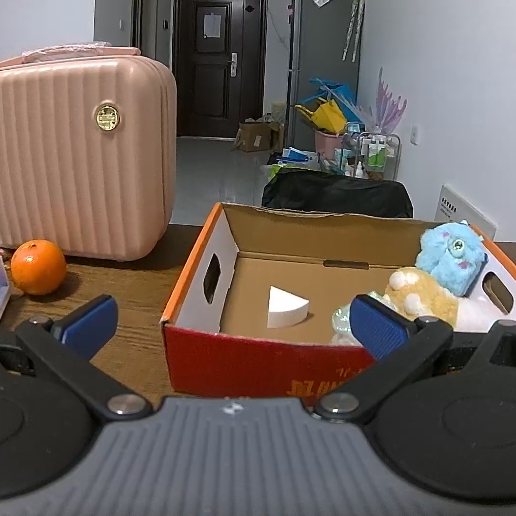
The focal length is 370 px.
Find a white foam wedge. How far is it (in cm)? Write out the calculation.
Position in the image: (286, 307)
Edge pixels: (286, 327), (289, 292)
Span in pixels = √((289 - 286)² + (327 - 292)²) = 35 px
Physical span ≈ 3.3 cm
Distance = focal length · physical span / span in pixels = 370 · 3.3 / 35 = 34.9 cm
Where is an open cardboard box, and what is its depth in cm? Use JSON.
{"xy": [198, 272], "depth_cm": 30.3}
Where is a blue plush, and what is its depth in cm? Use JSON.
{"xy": [449, 255], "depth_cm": 36.2}
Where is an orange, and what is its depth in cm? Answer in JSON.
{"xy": [38, 267], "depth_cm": 33.2}
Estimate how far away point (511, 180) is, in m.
0.89
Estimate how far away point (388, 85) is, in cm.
200.4
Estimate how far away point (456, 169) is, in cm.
124.3
